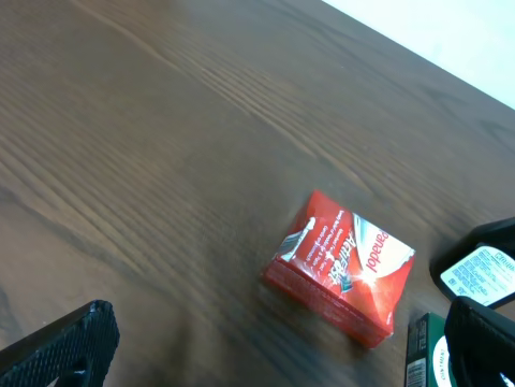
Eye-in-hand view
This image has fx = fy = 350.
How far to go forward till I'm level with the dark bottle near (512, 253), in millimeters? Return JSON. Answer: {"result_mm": 111}
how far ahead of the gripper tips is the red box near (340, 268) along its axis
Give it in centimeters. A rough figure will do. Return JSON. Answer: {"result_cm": 10}
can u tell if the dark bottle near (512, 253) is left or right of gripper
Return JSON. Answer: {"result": "right"}
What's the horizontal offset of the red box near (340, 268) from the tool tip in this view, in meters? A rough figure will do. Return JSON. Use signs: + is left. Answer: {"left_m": -0.04}
